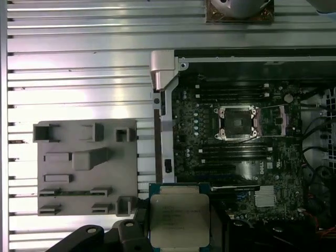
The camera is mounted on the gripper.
Wider than 90 mm? I mean the grey fixture plate @ column 86, row 168.
[1] Yes [2] No
1
What is the depth value of the cpu @ column 178, row 214?
[1] 65 mm [2] 143 mm [3] 30 mm [4] 313 mm
2
